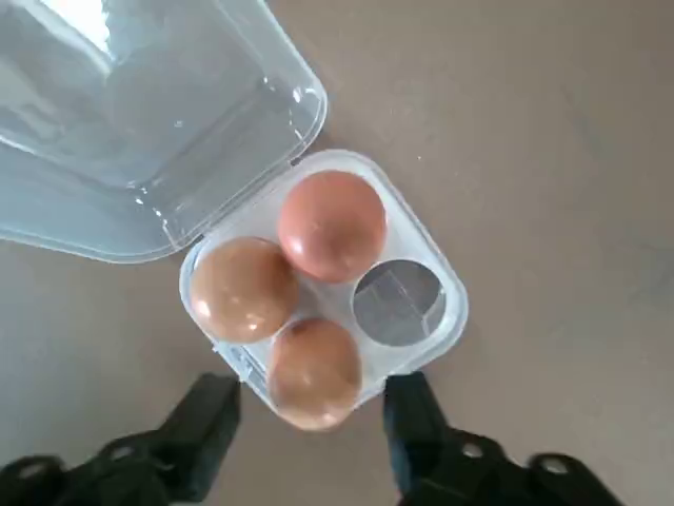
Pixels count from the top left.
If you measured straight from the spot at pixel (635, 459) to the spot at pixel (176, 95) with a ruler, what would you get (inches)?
12.1
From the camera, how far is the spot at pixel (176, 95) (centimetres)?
17.2
